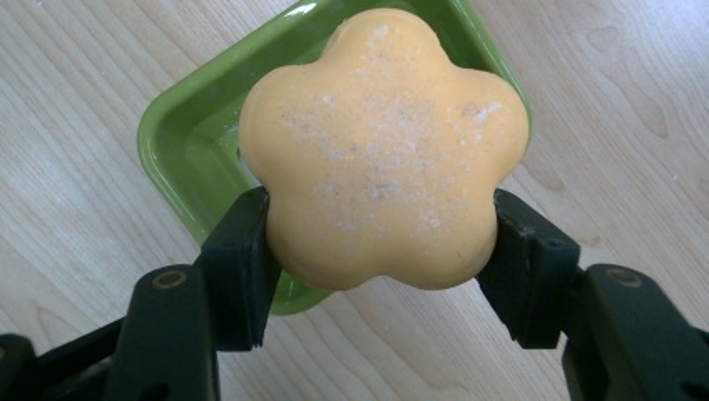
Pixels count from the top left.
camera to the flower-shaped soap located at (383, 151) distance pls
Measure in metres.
about 0.069 meters
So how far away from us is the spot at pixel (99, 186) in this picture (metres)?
about 0.156 meters
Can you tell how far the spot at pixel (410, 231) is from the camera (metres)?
about 0.070 meters
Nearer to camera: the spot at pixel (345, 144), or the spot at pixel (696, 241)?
the spot at pixel (345, 144)
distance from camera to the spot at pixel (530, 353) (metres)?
about 0.168 meters
